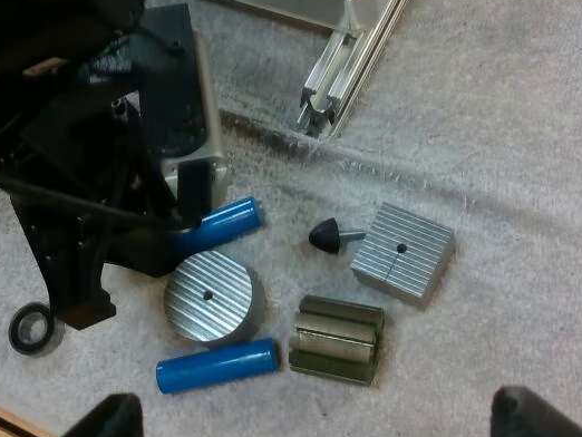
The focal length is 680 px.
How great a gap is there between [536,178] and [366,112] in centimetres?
10.2

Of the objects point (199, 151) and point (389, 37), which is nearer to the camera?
point (199, 151)

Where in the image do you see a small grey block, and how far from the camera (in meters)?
(403, 252), 0.340 meters

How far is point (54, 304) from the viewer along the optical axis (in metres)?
0.29

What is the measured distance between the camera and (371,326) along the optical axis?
32.7cm

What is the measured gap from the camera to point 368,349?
12.72 inches

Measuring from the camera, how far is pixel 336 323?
1.082ft

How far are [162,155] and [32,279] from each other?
193mm

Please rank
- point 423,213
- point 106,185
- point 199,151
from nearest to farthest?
point 199,151 → point 106,185 → point 423,213

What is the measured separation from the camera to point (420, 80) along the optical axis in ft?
1.32

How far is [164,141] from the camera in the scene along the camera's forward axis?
26.0cm

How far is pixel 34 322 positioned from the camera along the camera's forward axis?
0.40 meters

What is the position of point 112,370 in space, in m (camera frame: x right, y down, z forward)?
(-0.100, 0.086, 0.378)

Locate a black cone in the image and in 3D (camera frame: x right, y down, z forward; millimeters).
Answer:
[327,235], at (20, 9, 367)

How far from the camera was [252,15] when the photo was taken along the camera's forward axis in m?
0.44

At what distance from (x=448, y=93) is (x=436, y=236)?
100 mm

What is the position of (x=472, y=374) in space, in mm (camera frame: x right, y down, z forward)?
(91, 78, 340)

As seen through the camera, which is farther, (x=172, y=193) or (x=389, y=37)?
(x=389, y=37)

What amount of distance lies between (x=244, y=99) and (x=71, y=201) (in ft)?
0.61
